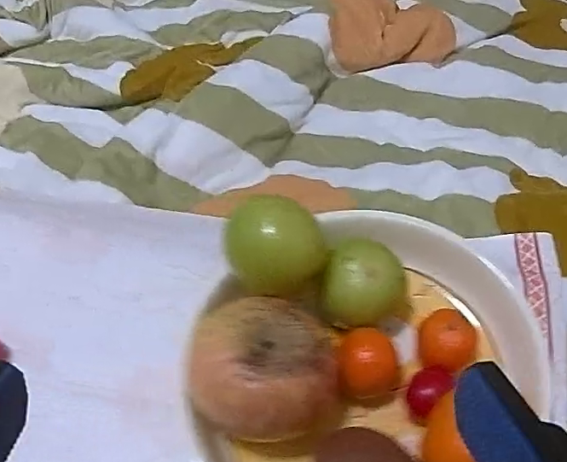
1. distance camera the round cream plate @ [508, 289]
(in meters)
Around 0.285 m.
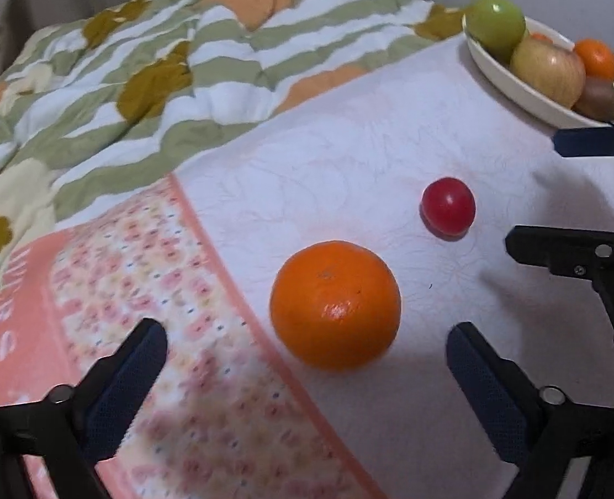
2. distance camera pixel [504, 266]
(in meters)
Around 0.180 m.
